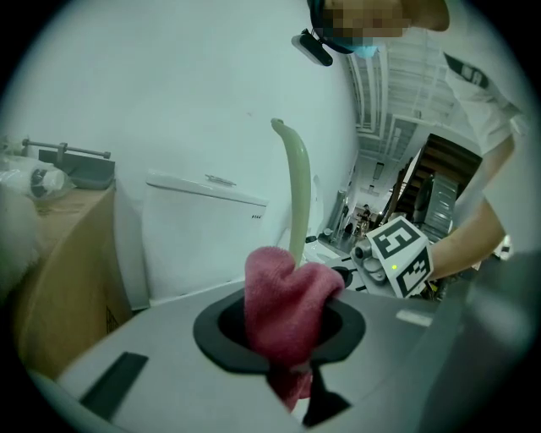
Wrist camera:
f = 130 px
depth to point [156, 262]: 9.1 inches
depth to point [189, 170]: 15.9 inches
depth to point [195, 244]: 11.8 inches
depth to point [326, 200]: 70.0 inches
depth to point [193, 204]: 10.2 inches
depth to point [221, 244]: 14.5 inches
